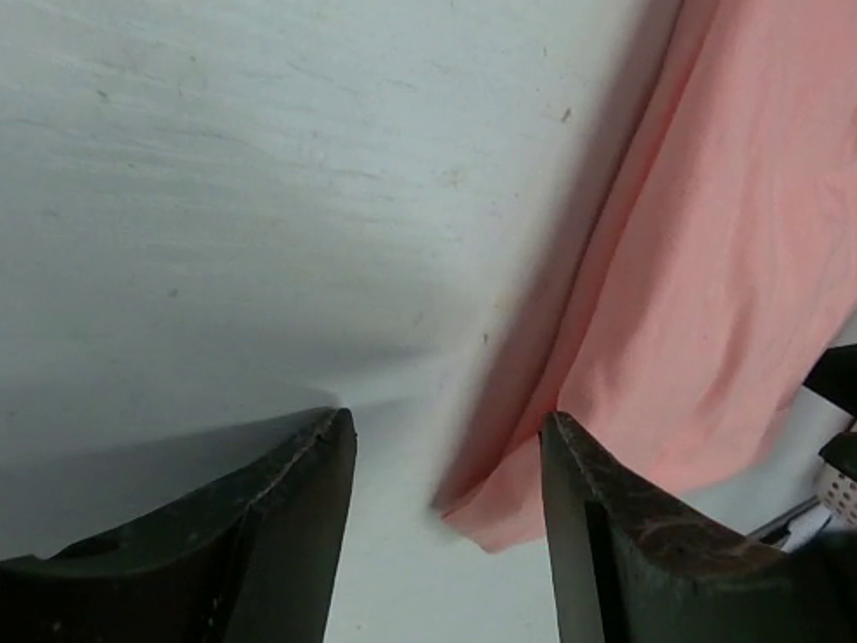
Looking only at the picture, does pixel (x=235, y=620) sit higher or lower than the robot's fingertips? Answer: lower
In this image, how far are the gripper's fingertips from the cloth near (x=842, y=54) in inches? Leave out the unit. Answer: 5.7
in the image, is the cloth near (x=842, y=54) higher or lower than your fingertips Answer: higher
